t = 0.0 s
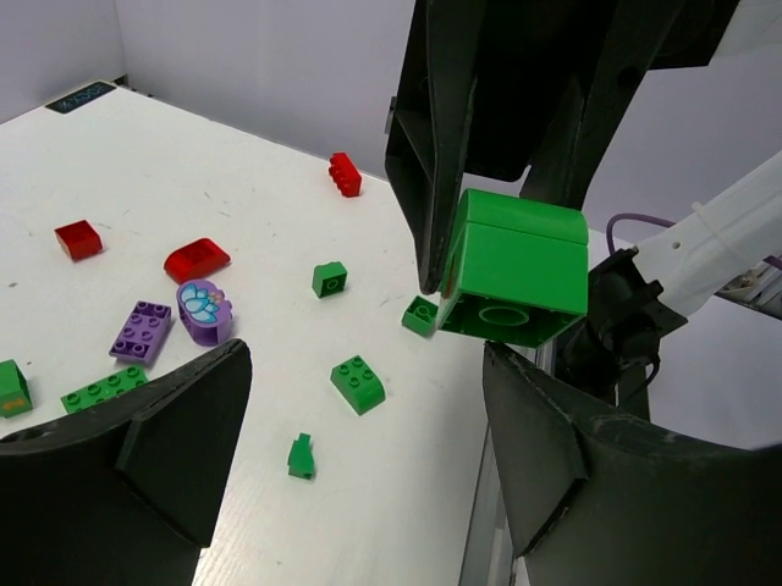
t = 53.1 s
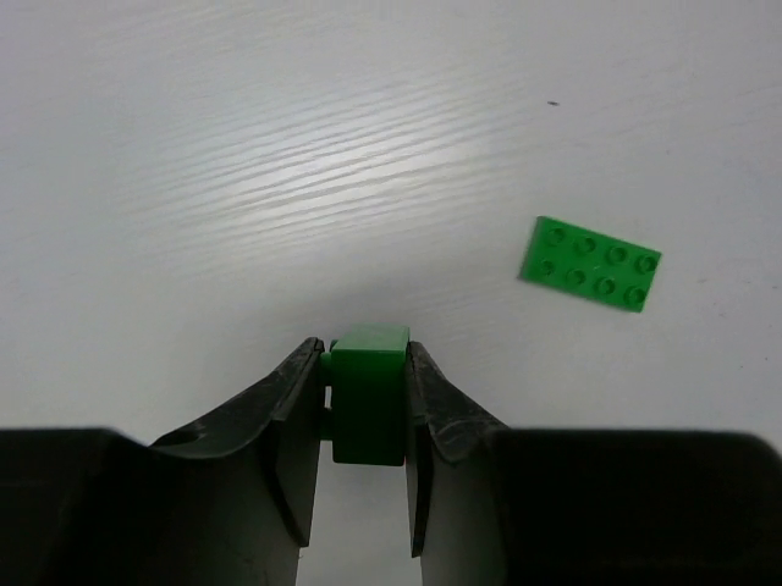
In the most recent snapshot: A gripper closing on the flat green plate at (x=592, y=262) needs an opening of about 30 millimetres.
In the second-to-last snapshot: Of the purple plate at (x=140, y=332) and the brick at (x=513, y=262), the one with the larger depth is the purple plate.
